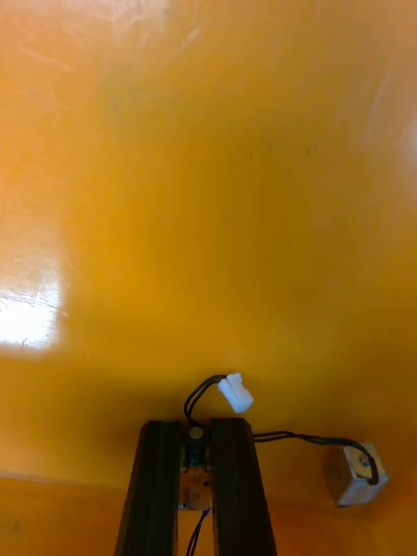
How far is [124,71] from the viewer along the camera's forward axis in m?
0.054

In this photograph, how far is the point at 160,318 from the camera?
7.8 centimetres

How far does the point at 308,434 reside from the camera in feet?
0.337

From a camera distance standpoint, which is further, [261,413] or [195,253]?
[261,413]

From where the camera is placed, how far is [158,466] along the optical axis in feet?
0.272

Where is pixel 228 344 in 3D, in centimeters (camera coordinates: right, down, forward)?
(0.7, 1.8, 8.3)

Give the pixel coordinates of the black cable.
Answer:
[304,436]

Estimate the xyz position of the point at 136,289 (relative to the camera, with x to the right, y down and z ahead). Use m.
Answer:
(-0.014, 0.004, 0.074)

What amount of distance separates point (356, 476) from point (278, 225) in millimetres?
82

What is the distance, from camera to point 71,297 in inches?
2.94

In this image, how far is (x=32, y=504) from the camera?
4.10 inches

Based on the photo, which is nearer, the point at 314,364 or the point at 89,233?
the point at 89,233

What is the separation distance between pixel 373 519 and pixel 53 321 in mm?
135

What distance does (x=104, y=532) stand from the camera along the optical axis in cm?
10.5

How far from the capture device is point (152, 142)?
0.196ft

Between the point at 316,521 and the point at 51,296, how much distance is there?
12.6cm

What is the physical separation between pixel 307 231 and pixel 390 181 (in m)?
0.018

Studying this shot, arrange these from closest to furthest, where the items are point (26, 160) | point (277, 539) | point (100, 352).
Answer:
point (26, 160)
point (100, 352)
point (277, 539)
